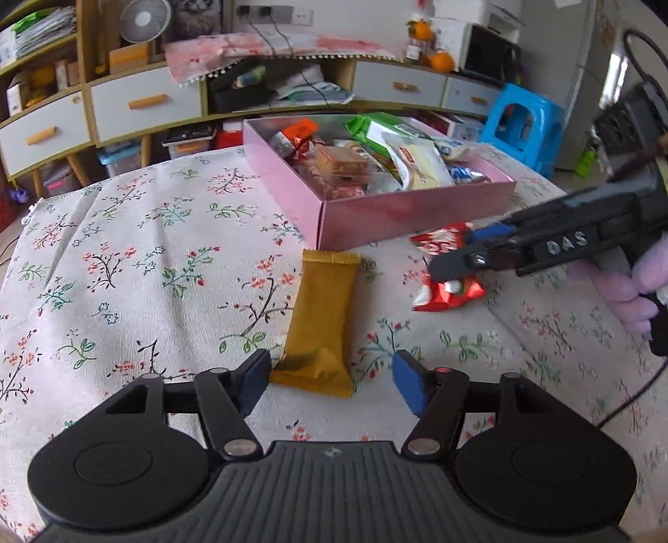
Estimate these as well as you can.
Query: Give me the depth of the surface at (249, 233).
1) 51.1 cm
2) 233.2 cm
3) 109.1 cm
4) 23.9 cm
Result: 4) 23.9 cm
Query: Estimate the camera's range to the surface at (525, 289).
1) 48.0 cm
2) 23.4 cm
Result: 2) 23.4 cm
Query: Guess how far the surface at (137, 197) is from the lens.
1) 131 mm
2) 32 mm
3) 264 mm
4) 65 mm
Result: 3) 264 mm
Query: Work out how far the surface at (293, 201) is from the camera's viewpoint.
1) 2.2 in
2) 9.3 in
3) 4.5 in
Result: 2) 9.3 in
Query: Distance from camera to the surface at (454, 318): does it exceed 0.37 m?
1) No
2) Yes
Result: 1) No
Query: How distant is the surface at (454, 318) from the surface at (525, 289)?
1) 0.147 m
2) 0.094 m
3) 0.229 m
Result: 2) 0.094 m
